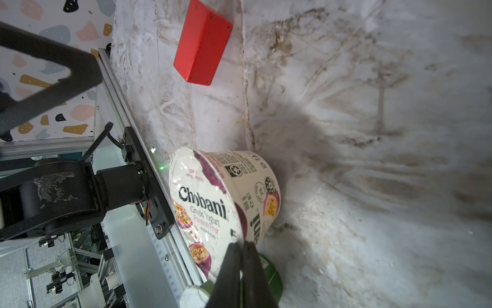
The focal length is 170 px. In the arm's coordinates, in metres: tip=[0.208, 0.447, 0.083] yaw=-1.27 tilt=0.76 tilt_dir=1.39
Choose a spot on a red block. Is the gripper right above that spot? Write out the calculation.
Red block: at (207, 29)
Spot straight below the gripper: (275, 225)
Error right in the image ~ -0.066 m
Error up in the image ~ 0.138 m
Image right, in the arm's axes = (cos(yaw), sin(yaw)) = (cos(-1.27), sin(-1.27)) = (0.296, -0.955)
Image up, in the arm's axes = (-sin(yaw), cos(yaw)) = (0.955, 0.296)
Move = error right * image right + error up * image up = -0.066 * (0.296, -0.955) + 0.138 * (0.955, 0.296) = (0.112, 0.104) m
Goal = tip + move = (0.208, 0.447) + (0.112, 0.104) = (0.320, 0.551) m
Length of the move = sqrt(0.112**2 + 0.104**2) = 0.153 m
Lined up (within 0.02 m)? 0.153 >= 0.02, so no
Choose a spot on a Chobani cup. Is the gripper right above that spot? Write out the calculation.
Chobani cup: at (223, 185)
Spot straight below the gripper: (275, 225)
Error right in the image ~ -0.009 m
Error up in the image ~ 0.034 m
Image right, in the arm's axes = (cos(yaw), sin(yaw)) = (cos(-1.27), sin(-1.27)) = (0.296, -0.955)
Image up, in the arm's axes = (-sin(yaw), cos(yaw)) = (0.955, 0.296)
Move = error right * image right + error up * image up = -0.009 * (0.296, -0.955) + 0.034 * (0.955, 0.296) = (0.030, 0.019) m
Goal = tip + move = (0.208, 0.447) + (0.030, 0.019) = (0.238, 0.466) m
Length of the move = sqrt(0.030**2 + 0.019**2) = 0.036 m
Lined up (within 0.02 m)? 0.036 >= 0.02, so no
